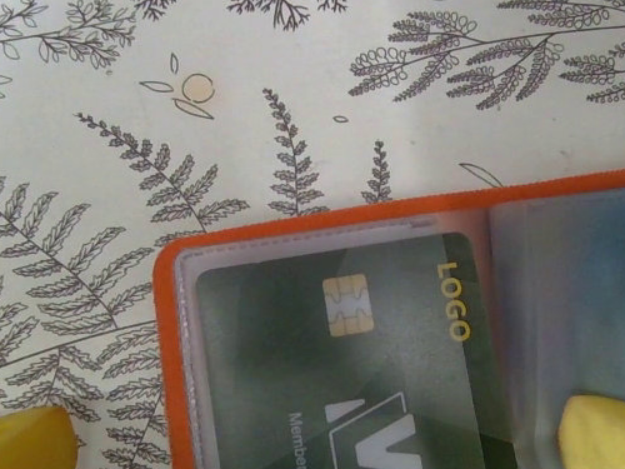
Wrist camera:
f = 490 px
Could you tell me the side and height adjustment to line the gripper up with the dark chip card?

Right 0.008 m, up 0.005 m

